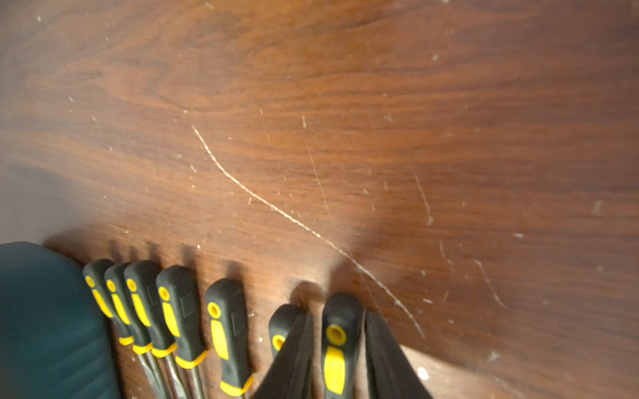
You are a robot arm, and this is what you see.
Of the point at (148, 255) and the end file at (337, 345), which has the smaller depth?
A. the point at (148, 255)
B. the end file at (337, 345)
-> B.
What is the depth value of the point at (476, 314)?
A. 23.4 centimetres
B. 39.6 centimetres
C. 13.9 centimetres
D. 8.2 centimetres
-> D.
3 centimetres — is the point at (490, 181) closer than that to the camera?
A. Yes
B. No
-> B.
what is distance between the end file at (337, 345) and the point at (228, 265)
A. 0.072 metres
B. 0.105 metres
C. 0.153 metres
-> A.
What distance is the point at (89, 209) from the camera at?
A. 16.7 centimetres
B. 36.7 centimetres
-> A.
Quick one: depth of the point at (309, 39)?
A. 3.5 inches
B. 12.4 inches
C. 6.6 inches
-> A.
